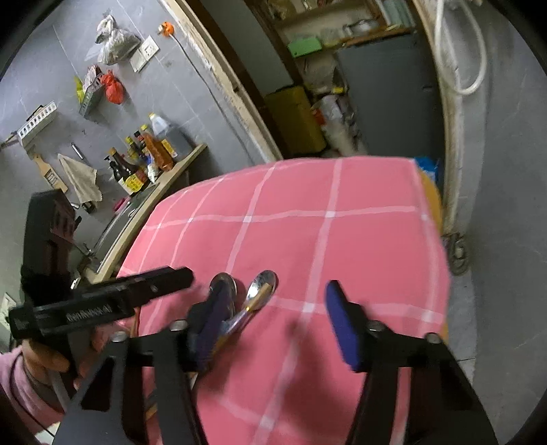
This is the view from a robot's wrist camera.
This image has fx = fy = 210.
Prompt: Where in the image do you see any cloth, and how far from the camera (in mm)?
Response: x=308, y=240, 203 millimetres

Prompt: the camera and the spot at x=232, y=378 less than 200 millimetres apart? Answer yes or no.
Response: yes

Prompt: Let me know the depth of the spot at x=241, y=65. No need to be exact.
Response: 608 millimetres from the camera.

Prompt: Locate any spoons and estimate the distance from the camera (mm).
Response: x=262, y=284, 185 millimetres

